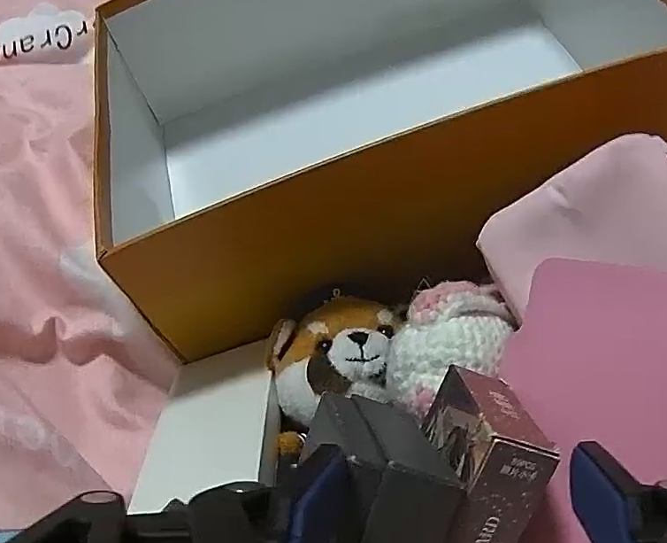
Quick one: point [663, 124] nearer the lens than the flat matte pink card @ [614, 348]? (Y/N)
N
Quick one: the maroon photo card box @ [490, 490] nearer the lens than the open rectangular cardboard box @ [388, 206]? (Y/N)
Y
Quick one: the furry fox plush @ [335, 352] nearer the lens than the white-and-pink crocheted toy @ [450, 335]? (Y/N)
N
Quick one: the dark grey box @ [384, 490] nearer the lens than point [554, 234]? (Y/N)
Y
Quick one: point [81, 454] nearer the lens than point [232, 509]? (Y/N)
N
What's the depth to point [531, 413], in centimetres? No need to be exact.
22
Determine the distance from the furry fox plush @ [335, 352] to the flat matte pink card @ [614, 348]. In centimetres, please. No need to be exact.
12
